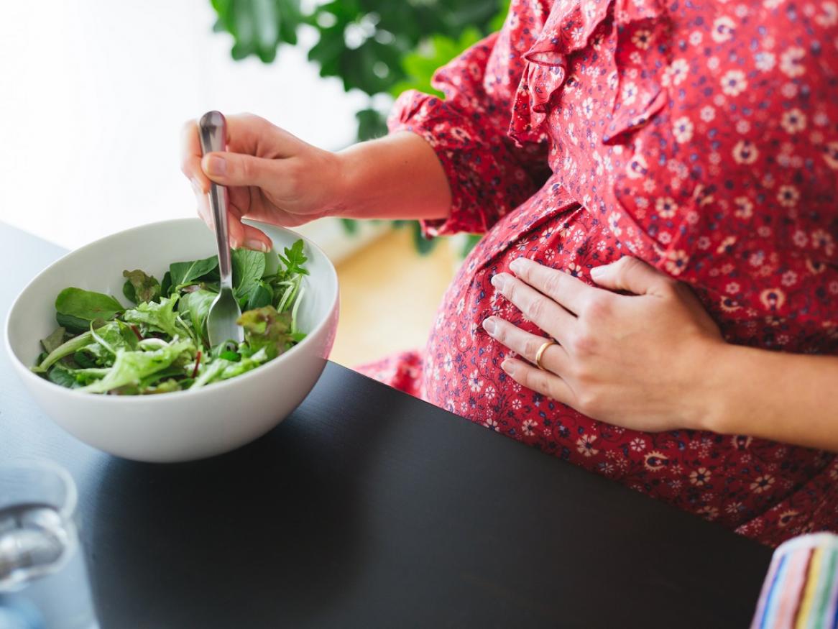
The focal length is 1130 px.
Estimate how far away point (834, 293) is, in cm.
76.4
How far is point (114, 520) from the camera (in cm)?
73.3
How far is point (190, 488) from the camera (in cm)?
75.4
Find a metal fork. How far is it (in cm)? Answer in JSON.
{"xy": [218, 207], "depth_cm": 81.5}
